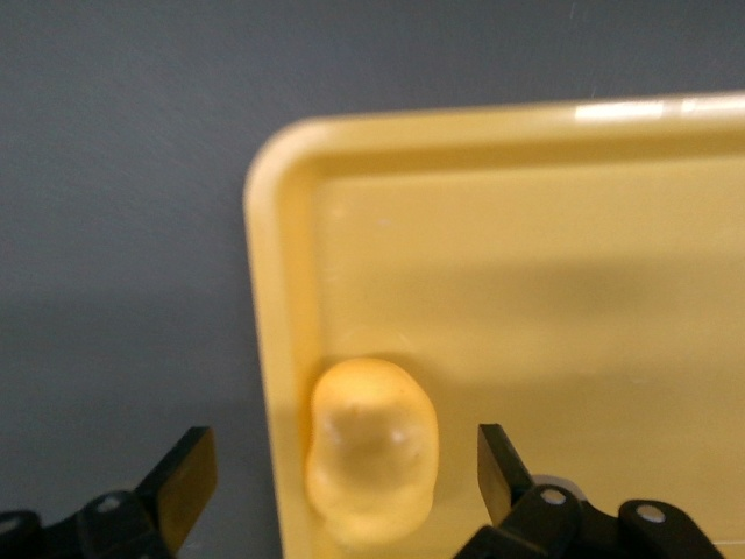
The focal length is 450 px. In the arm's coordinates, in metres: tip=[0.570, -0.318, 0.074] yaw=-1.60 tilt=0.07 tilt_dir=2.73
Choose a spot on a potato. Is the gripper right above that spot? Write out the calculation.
Potato: at (373, 450)
Where the gripper would land: (355, 411)
Offset right in the picture ≈ 0.007 m
Offset up in the picture ≈ -0.017 m
Picture right, in the arm's axes = (cos(yaw), sin(yaw)) = (cos(-1.60), sin(-1.60)) = (-0.029, -1.000)
Picture up, in the arm's axes = (-sin(yaw), cos(yaw)) = (1.000, -0.029)
Move = offset right · picture right + offset up · picture up = 0.007 · (-0.029, -1.000) + (-0.017) · (1.000, -0.029) = (-0.017, -0.007) m
Target = tip + move = (0.570, -0.318) + (-0.017, -0.007) = (0.553, -0.325) m
Distance to move = √((-0.017)² + (-0.007)²) = 0.018 m
Lined up (within 0.02 m)? 0.018 < 0.02, so yes
